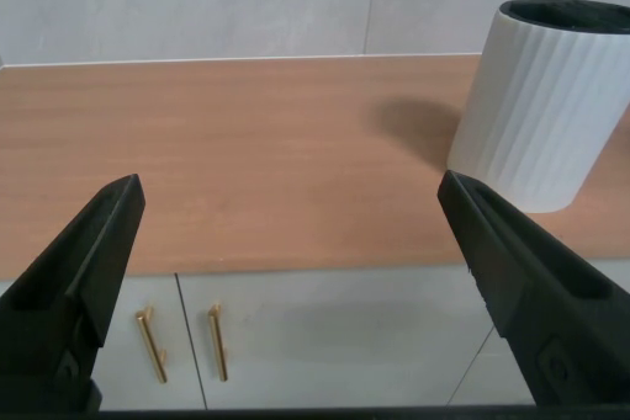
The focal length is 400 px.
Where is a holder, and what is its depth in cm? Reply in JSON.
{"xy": [549, 100], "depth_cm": 38.2}
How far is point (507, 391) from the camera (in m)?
0.636
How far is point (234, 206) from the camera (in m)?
0.460
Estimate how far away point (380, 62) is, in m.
0.862
